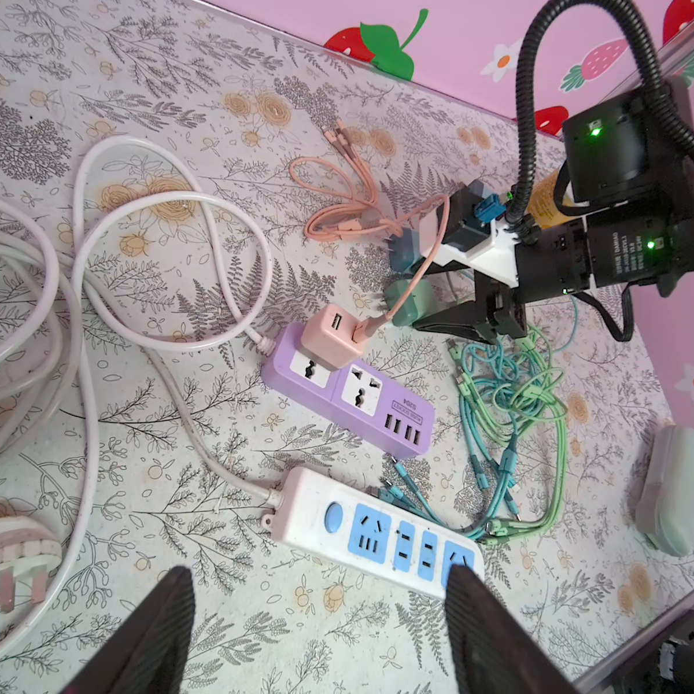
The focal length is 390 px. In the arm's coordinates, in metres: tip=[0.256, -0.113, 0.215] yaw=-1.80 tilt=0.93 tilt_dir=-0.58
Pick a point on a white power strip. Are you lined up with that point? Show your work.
White power strip: at (333, 521)
Spot straight below the gripper: (193, 555)
Error right in the image: about 0.093 m
Error up in the image: about 0.020 m
Image right, in the arm's axes = (cos(yaw), sin(yaw)) = (cos(-1.80), sin(-1.80)) = (-0.227, -0.974)
Image up, in the arm's axes = (-sin(yaw), cos(yaw)) = (0.974, -0.227)
Move = error right * image right + error up * image up = 0.093 * (-0.227, -0.974) + 0.020 * (0.974, -0.227) = (-0.002, -0.095) m
Target = tip + move = (0.256, -0.113) + (-0.002, -0.095) = (0.254, -0.208) m
Length of the move = sqrt((-0.002)^2 + (-0.095)^2) = 0.095 m
Lined up (within 0.02 m)? 0.095 >= 0.02, so no
